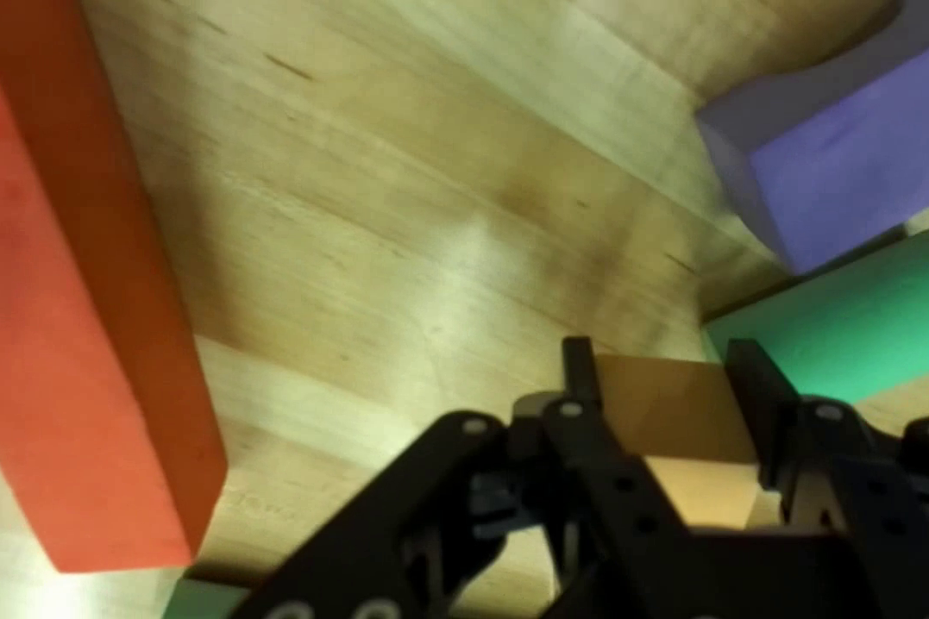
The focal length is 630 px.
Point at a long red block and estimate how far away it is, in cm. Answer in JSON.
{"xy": [65, 388], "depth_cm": 14.7}
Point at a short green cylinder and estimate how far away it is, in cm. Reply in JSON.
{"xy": [869, 315], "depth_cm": 16.9}
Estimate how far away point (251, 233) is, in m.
0.172
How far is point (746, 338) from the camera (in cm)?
17.0
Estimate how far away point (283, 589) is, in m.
0.080
